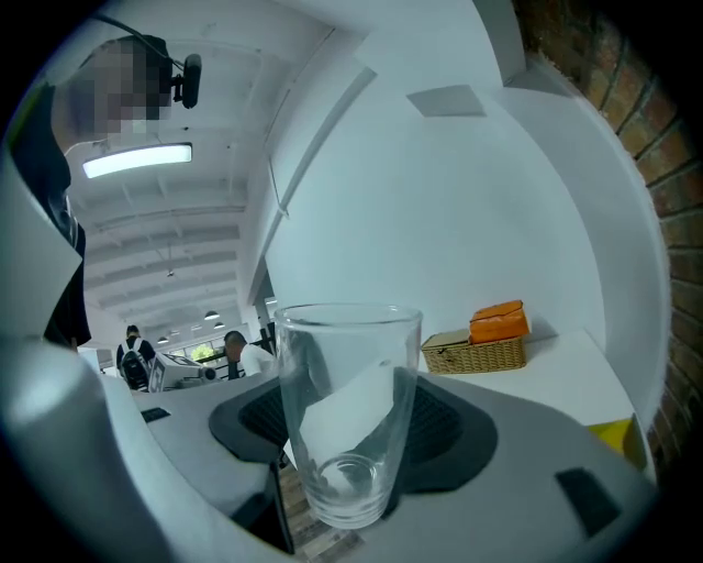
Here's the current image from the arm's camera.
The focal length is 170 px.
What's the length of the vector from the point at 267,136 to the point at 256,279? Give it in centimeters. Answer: 225.1 cm
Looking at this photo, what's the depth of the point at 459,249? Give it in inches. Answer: 19.0 in
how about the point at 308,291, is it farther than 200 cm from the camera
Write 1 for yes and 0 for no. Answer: 0
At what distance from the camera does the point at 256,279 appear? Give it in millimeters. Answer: 2773 mm
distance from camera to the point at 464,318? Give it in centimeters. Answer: 50.5 cm
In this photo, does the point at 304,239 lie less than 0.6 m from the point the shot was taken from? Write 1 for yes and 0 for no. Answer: 0
